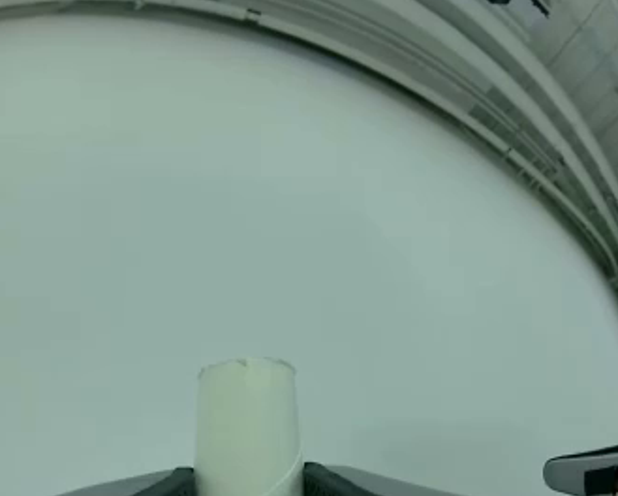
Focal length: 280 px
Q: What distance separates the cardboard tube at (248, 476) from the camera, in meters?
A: 0.080 m, roughly.
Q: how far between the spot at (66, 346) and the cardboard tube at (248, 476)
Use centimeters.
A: I get 23.5 cm.
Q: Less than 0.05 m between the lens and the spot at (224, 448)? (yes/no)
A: no
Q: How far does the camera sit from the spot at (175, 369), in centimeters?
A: Looks like 22.8 cm.
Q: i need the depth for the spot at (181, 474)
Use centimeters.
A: Its depth is about 7.3 cm.
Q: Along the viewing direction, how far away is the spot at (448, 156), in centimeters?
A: Its depth is about 106.5 cm.
